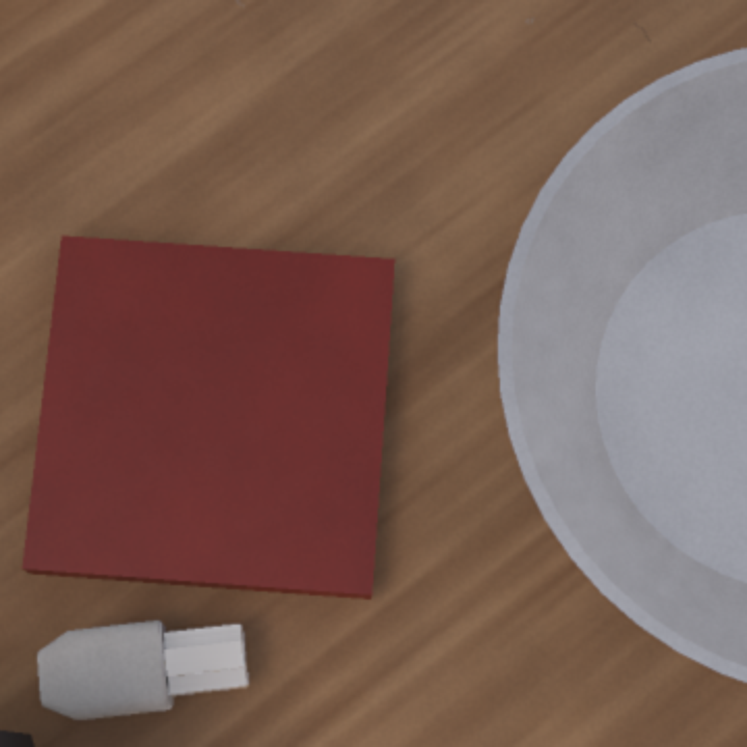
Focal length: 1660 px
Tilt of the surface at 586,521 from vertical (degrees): 31 degrees
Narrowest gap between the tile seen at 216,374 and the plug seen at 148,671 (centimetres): 0.8 centimetres
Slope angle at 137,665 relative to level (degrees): 0 degrees
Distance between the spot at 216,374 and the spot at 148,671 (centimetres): 6.0 centimetres
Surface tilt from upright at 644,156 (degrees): 32 degrees
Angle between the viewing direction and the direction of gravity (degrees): 14 degrees
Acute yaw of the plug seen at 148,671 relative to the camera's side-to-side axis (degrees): 7 degrees
